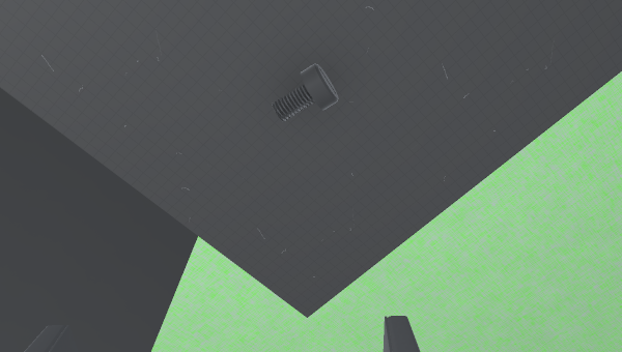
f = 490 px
* **the bolt at x=307, y=94 z distance from camera:** 34 cm
* **the surface at x=430, y=206 depth value:** 40 cm
* **the surface at x=293, y=340 z-depth:** 128 cm
* **estimated depth of the surface at x=210, y=75:** 36 cm
* **the surface at x=89, y=140 z-depth:** 38 cm
* **farther from camera (the surface at x=385, y=37 vs the surface at x=174, y=317):** the surface at x=174, y=317
* **the surface at x=531, y=262 depth value:** 117 cm
* **3D dist the surface at x=430, y=206 to the bolt at x=307, y=94:** 14 cm
